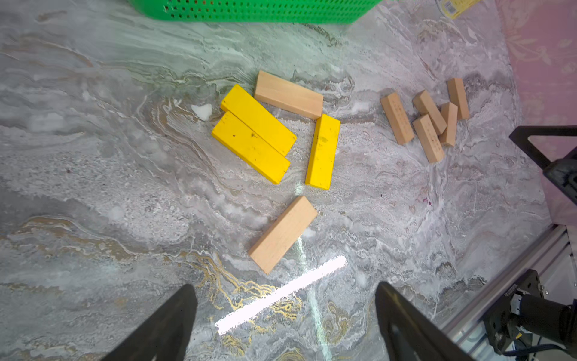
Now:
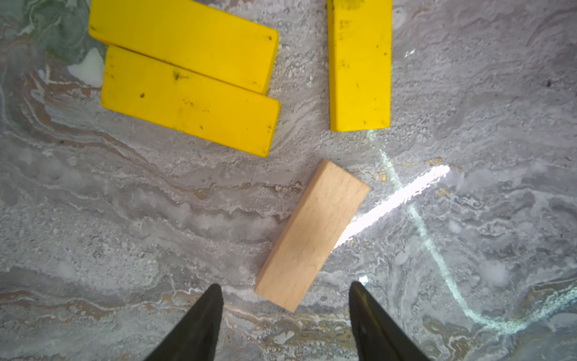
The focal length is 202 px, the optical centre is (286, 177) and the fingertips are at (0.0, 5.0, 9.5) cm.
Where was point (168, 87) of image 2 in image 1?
[247, 137]
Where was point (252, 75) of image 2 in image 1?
[283, 148]
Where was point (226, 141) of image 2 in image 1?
[264, 170]
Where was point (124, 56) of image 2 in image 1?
[233, 117]
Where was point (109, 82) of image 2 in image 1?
[221, 124]
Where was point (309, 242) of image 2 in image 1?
[283, 236]
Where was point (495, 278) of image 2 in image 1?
[361, 282]
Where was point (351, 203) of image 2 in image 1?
[307, 221]
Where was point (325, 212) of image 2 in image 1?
[296, 220]
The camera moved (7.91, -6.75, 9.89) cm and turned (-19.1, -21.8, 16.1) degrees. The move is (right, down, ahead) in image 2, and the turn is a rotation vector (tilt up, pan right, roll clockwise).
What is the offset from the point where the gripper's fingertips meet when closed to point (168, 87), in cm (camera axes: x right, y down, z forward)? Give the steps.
Match in image 1: (247, 137)
Lens distortion: small
With the camera's turn undone = (247, 137) rotated by (19.1, 21.8, -16.1) degrees = (303, 63)
Parallax in x = 303 − 168 = 135 px
Pixels from centre = 303 − 286 = 17 px
Depth = (focal length × move right − pixels from centre × move ahead) / parallax = (202 × 7.91 − 17 × 9.89) / 135 = (1597.82 − 168.13) / 135 = 1429.69 / 135 = 10.6 cm
Right of the camera ≈ -6.2 cm
Down from the camera ≈ -4.4 cm
Offset = (right, down, depth) − fingertips = (-6.2, -4.4, 10.6) − (0.0, 5.0, 9.5) = (-6.2, -9.4, 1.1) cm
Between the fingers? no
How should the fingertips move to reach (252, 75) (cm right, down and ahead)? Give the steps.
Match in image 1: (283, 148)
Lens distortion: small
With the camera's turn undone = (283, 148) rotated by (19.1, 21.8, -16.1) degrees = (347, 59)
Parallax in x = 347 − 252 = 95 px
Pixels from centre = 347 − 286 = 61 px
Depth = (focal length × move right − pixels from centre × move ahead) / parallax = (202 × 7.91 − 61 × 9.89) / 95 = (1597.82 − 603.29) / 95 = 994.53 / 95 = 10.5 cm
Right of the camera ≈ -1.7 cm
Down from the camera ≈ -5.0 cm
Offset = (right, down, depth) − fingertips = (-1.7, -5.0, 10.5) − (0.0, 5.0, 9.5) = (-1.7, -10.0, 1.0) cm
Between the fingers? no
